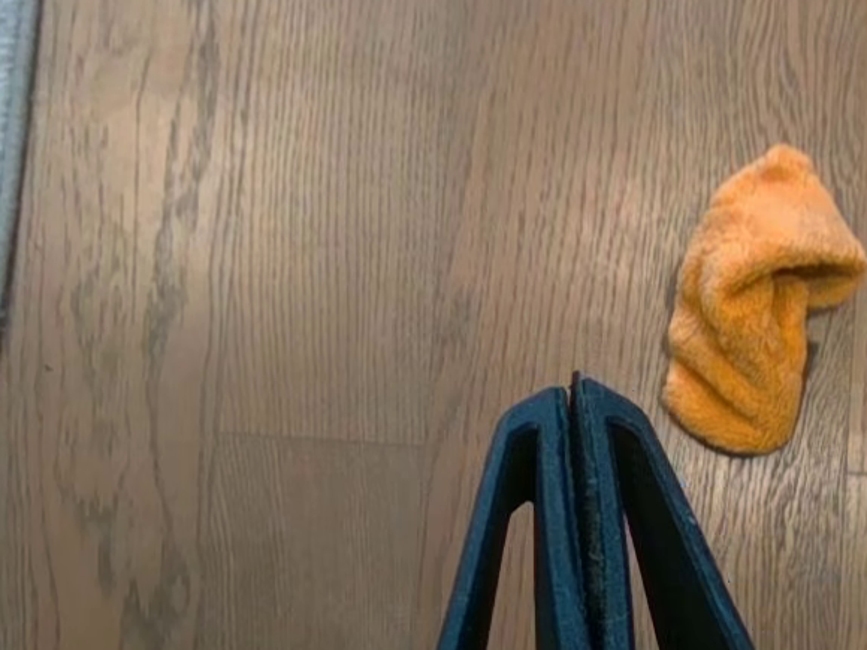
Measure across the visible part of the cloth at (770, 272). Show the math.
True size ≈ 16.2 cm
Edges: (695, 435), (816, 175)
Apparent size = √((816 - 695)² + (435 - 175)²) = 287 px
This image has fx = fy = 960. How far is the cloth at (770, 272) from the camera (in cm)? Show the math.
Depth = focal length × true size / apparent size = 960 × 16.2 / 287 = 54.2 cm
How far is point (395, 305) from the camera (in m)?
0.583
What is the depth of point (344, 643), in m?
0.569
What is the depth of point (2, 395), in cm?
58.9
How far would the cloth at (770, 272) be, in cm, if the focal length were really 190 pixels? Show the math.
Depth = focal length × true size / apparent size = 190 × 16.2 / 287 = 10.7 cm
